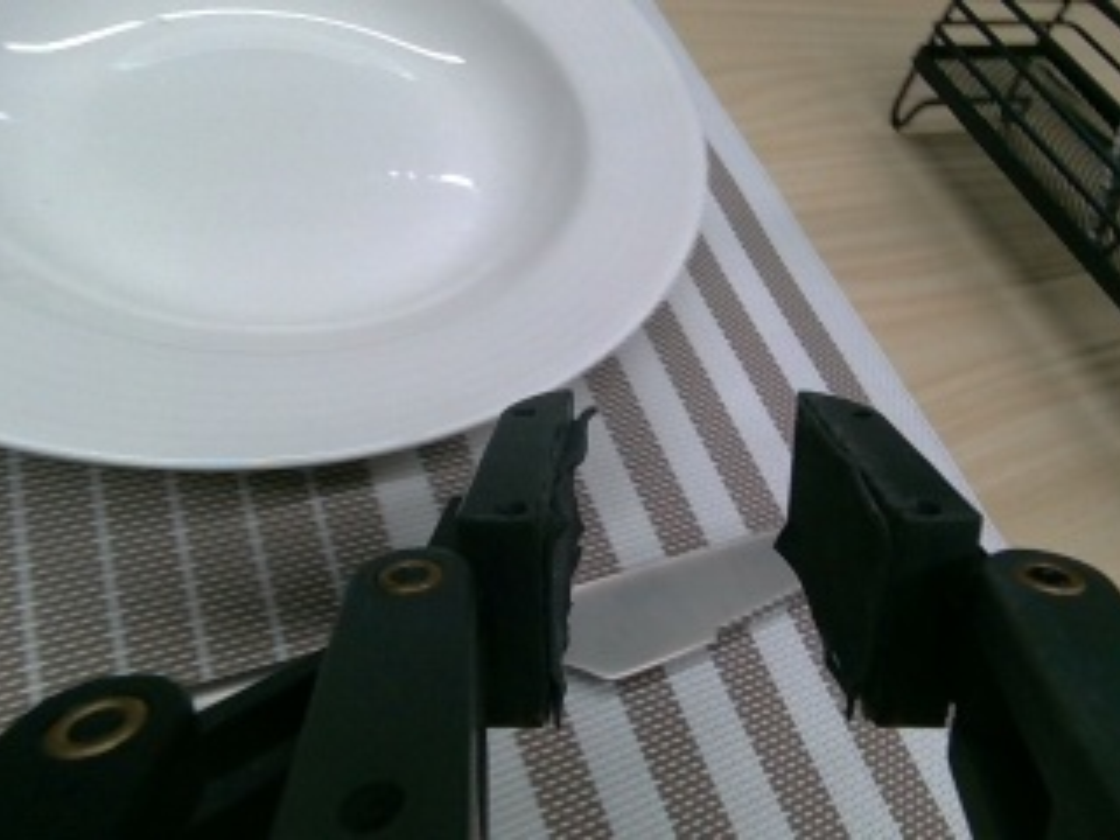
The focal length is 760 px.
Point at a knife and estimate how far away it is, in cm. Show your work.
Location: (677, 610)
Edge pixels: (658, 565), (692, 650)
Span in pixels = √((692 - 658)² + (650 - 565)²) = 92 px
Real span ≈ 2.0 cm
Depth = focal length × real span / span in pixels = 760 × 2.0 / 92 = 16.5 cm
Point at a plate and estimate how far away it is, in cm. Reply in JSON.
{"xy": [232, 211], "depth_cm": 18.4}
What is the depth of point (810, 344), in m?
0.220
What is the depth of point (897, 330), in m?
0.234
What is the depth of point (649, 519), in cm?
17.6
